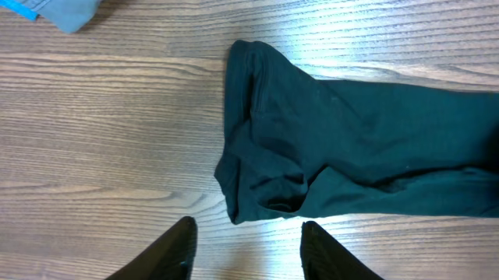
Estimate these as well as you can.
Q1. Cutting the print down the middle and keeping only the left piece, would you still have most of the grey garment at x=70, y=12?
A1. Yes.

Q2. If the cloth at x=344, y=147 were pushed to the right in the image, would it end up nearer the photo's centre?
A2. No.

